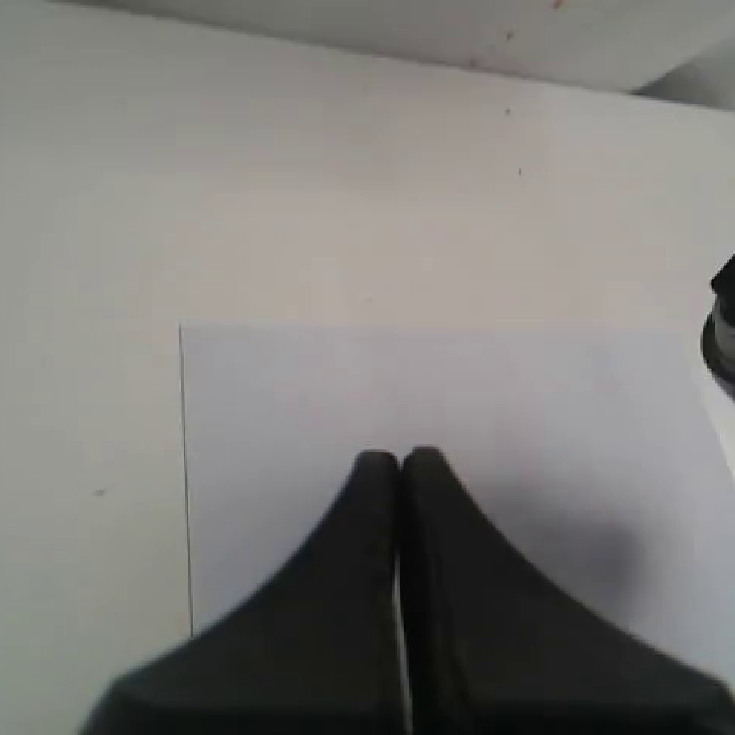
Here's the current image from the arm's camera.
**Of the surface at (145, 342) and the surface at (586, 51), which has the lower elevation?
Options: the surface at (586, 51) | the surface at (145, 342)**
the surface at (145, 342)

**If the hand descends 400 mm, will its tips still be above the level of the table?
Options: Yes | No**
No

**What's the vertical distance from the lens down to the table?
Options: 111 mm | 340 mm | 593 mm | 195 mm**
340 mm

